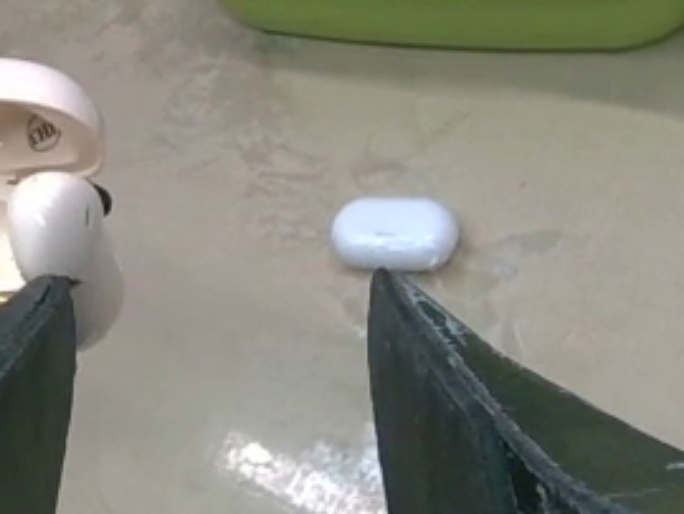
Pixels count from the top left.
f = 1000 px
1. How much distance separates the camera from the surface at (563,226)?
About 523 millimeters
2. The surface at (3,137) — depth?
About 163 millimeters
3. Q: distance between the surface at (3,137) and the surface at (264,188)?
About 429 millimeters
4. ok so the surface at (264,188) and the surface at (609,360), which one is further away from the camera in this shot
The surface at (264,188)
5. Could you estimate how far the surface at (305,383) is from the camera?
About 518 millimeters
